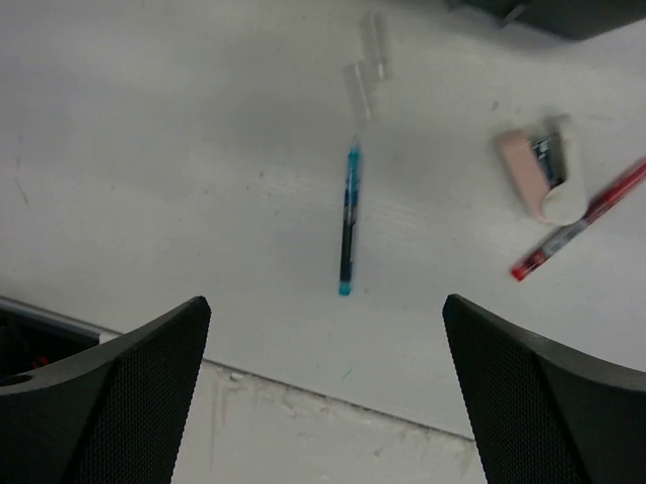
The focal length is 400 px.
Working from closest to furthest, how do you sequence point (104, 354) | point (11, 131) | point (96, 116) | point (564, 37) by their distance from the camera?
point (104, 354), point (564, 37), point (96, 116), point (11, 131)

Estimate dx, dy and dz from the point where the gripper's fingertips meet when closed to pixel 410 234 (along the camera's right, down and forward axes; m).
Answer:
(0.060, -0.028, 0.147)

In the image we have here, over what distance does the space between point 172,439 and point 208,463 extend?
35.7 centimetres

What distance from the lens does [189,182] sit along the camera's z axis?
31.9 centimetres

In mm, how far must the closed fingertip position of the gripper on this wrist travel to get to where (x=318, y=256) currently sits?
169

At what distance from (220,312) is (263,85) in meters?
0.196

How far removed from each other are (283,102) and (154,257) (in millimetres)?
179

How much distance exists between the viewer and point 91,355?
3.56 inches

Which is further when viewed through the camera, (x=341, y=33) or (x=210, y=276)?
(x=210, y=276)

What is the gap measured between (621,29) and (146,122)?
0.326m

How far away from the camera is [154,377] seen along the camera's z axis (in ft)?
0.334

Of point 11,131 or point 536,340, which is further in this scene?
point 11,131

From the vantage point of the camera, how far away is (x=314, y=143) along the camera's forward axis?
0.288 m

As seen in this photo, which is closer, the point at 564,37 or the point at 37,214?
the point at 564,37

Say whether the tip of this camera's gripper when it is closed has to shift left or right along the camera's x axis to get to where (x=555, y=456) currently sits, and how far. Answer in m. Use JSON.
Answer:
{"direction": "right", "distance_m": 0.045}

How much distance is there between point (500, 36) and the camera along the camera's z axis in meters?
0.243

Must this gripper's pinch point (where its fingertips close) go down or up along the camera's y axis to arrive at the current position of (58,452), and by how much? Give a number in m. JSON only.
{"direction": "down", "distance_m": 0.017}

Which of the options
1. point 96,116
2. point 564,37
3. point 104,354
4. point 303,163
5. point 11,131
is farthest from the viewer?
point 11,131

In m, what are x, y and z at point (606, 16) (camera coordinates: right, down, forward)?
(0.134, -0.113, 0.191)

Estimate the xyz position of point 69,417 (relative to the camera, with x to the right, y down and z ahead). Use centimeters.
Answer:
(-4.6, 3.0, 6.9)

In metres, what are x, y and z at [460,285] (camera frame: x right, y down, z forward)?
(0.099, 0.029, 0.302)

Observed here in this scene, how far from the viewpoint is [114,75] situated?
0.302 metres

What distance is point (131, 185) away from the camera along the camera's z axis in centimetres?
33.1

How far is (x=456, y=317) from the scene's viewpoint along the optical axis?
13.4cm

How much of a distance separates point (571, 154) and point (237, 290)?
26.6 cm

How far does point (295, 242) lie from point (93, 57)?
0.210 m

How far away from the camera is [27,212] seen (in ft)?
1.192
